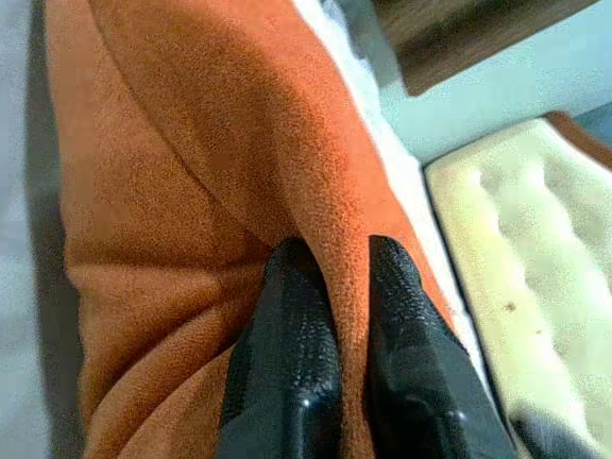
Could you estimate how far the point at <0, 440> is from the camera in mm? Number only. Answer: 142
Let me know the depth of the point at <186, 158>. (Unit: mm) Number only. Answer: 106
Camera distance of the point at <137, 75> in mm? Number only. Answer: 114
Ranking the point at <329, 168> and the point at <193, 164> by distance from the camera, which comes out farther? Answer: point at <193, 164>
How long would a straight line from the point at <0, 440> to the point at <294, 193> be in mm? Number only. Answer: 141
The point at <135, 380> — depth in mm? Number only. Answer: 95
